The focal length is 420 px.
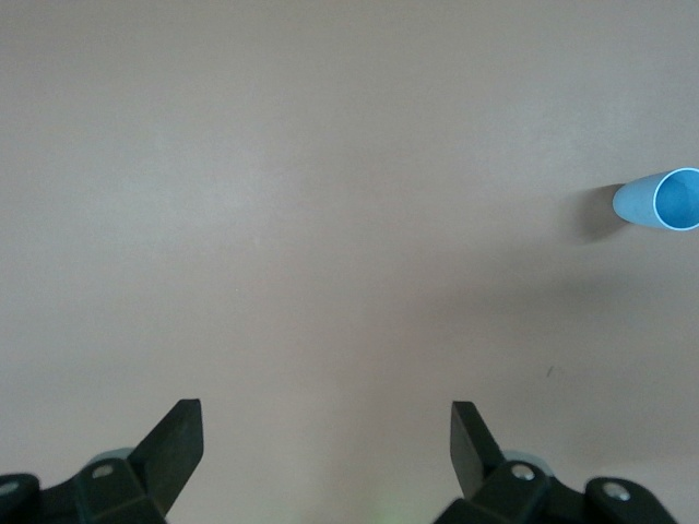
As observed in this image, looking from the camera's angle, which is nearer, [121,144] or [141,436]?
[121,144]

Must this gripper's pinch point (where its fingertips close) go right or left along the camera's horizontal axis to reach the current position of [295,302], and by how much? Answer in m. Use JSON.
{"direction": "left", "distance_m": 0.077}

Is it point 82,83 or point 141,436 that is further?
point 141,436

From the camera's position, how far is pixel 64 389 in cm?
66.2

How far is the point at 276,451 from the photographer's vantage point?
0.678 meters

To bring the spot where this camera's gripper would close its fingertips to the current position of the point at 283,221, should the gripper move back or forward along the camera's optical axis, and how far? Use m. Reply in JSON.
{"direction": "forward", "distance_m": 0.463}

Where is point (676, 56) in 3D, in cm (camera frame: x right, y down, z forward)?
(46.0, -29.9, 59.8)

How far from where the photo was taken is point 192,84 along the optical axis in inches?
23.60

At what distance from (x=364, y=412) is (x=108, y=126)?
0.574 meters

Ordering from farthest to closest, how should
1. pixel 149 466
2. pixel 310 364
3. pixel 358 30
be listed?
pixel 310 364, pixel 358 30, pixel 149 466

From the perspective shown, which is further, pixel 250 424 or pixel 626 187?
pixel 250 424

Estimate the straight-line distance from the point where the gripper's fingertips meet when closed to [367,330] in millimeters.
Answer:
489

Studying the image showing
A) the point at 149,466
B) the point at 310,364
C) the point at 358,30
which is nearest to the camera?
the point at 149,466

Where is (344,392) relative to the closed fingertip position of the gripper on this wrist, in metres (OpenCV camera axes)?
(-0.003, 0.136, 0.501)

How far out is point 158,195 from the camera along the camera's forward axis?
621 mm

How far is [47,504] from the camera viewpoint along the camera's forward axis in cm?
10.0

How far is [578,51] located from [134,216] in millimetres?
685

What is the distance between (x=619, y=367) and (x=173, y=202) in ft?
2.406

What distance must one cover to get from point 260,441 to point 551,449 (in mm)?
470

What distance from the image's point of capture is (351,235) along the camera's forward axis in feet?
2.071

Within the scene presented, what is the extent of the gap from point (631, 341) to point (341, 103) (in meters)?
0.576

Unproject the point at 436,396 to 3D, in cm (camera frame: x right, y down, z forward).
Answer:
(13.2, 20.6, 66.7)

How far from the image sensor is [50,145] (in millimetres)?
610

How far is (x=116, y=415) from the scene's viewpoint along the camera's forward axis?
26.33 inches

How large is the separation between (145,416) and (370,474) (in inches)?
14.67

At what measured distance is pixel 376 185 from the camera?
62.1 centimetres

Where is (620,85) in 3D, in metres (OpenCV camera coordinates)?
(0.385, -0.261, 0.603)
